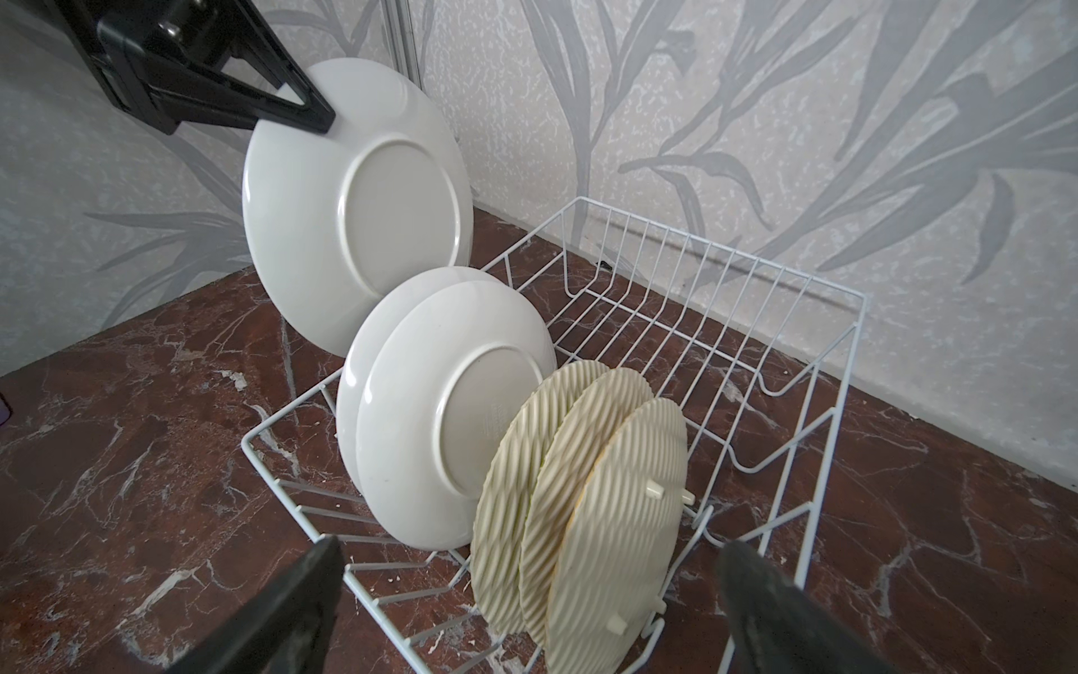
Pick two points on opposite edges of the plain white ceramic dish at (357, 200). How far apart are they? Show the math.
True span: about 16.7 cm
Edge pixels: (255, 265), (445, 123)
Span in pixels = sqrt((445 - 255)^2 + (265 - 123)^2) = 237 px
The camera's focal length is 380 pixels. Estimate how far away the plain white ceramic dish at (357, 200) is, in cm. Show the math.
Distance = focal length * true span / span in pixels = 380 * 16.7 / 237 = 26.8 cm
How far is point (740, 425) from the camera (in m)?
0.410
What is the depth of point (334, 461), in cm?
38.2
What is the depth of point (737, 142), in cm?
44.2
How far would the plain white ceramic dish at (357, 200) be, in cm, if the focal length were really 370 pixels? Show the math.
Distance = focal length * true span / span in pixels = 370 * 16.7 / 237 = 26.1 cm
